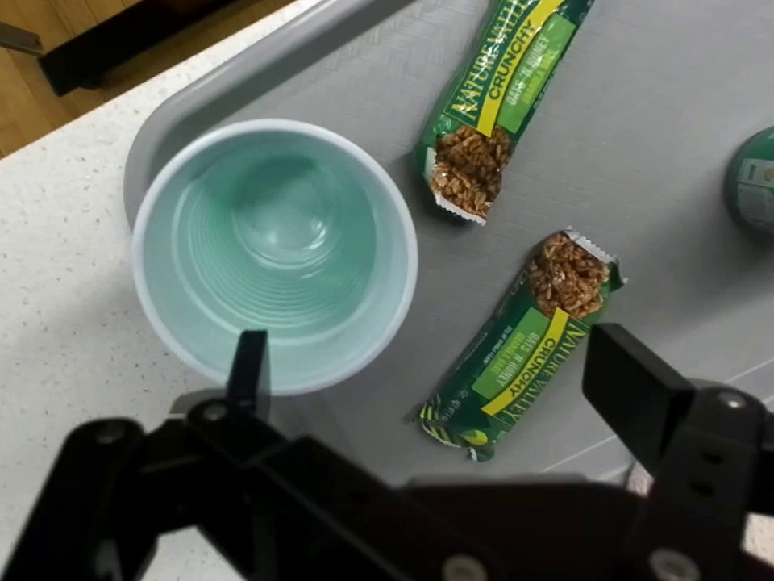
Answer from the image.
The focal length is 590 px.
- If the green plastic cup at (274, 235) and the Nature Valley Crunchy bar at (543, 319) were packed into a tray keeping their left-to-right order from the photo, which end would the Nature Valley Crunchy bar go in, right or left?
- Right
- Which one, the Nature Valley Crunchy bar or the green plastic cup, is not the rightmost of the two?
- The green plastic cup
